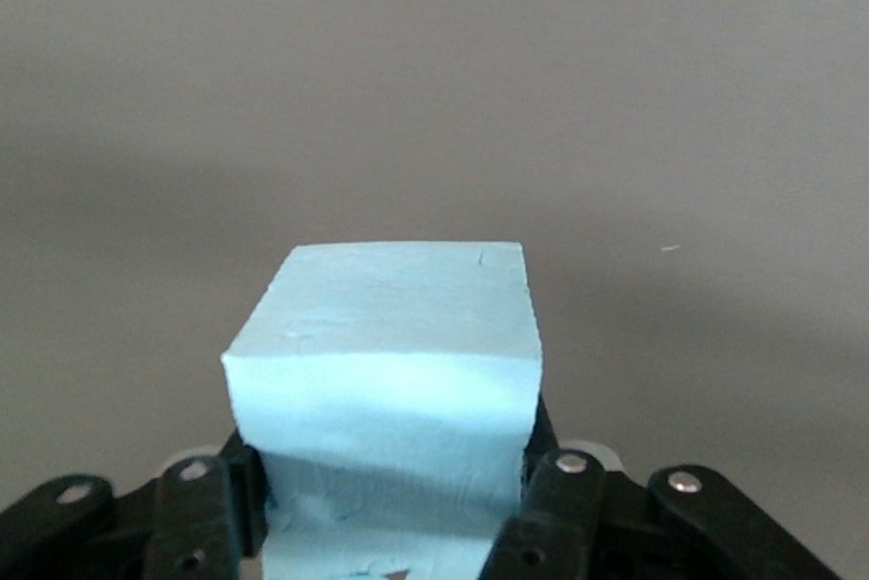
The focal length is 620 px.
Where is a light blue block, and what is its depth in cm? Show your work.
Location: (382, 368)
Opposite edges: (234, 411), (534, 411)
Apparent size = 534 - 234 = 300 px
True size ≈ 5.8 cm
Distance = focal length · true size / apparent size = 620 · 5.8 / 300 = 12.0 cm
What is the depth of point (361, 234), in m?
0.404
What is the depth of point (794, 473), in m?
0.463
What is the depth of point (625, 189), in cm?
39.6
